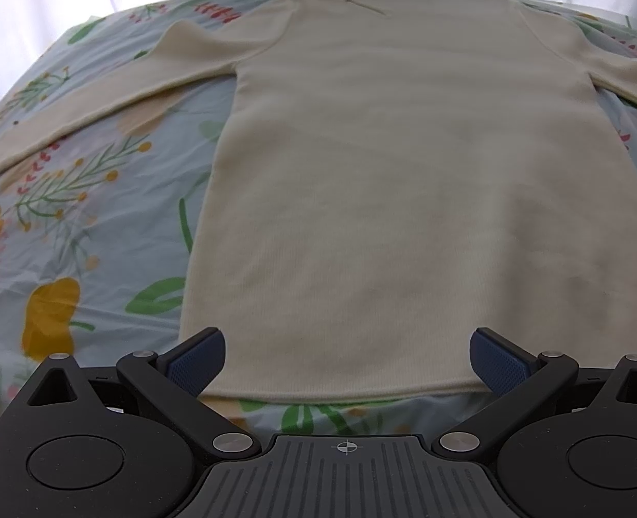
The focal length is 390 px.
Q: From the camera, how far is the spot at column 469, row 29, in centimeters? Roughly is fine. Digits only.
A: 39
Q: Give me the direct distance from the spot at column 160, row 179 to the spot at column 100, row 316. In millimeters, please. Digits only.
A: 130
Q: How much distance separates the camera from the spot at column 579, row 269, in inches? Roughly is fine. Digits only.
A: 9
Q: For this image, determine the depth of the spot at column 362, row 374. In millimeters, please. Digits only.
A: 216
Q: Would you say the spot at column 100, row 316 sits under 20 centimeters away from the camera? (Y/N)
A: N.
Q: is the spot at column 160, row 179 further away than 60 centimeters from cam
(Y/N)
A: N.
